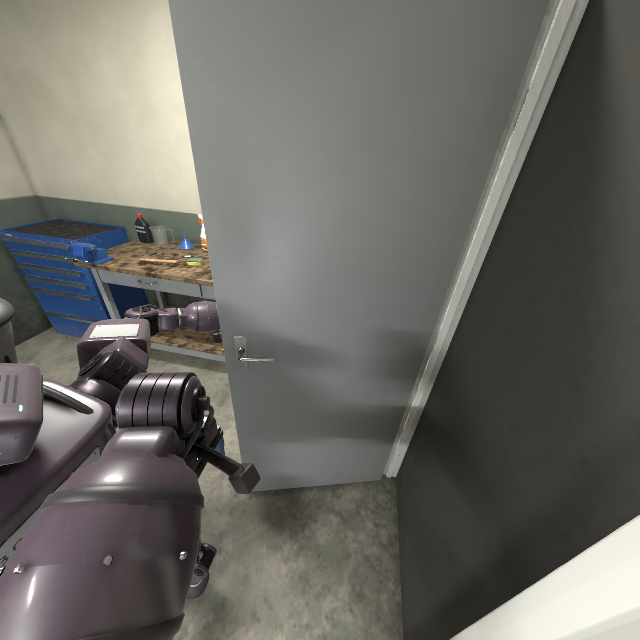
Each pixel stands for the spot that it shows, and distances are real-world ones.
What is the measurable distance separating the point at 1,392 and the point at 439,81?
98.8 centimetres

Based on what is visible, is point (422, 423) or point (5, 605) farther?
point (422, 423)

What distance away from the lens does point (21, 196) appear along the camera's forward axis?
2260mm

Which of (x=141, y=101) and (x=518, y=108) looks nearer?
(x=518, y=108)

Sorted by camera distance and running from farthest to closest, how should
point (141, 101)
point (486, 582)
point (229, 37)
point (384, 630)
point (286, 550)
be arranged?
point (141, 101)
point (286, 550)
point (384, 630)
point (486, 582)
point (229, 37)

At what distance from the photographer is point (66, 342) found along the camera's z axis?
8.101 feet

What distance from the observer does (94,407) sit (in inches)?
19.57

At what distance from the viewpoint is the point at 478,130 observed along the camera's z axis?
0.683 metres

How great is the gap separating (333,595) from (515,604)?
116.3 centimetres

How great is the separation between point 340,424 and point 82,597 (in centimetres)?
117.6

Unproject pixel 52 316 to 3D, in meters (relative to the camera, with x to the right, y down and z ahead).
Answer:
(-2.456, -0.032, 2.456)

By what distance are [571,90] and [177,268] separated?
1.981 meters

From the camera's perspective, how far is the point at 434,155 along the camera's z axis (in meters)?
0.702

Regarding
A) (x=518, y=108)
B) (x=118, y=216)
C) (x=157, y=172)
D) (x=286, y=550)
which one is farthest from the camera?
(x=118, y=216)

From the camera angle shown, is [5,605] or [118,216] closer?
[5,605]

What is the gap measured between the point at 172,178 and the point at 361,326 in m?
2.021

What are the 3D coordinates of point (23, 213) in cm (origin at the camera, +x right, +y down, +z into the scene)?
(-253.9, -91.2, 229.1)

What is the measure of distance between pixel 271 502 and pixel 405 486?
0.726m

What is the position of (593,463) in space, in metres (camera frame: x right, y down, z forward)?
(0.420, 0.220, 0.410)

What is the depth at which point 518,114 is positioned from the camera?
69.9cm

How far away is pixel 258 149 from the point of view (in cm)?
65.0

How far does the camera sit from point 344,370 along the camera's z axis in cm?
107.9

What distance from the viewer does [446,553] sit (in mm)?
833
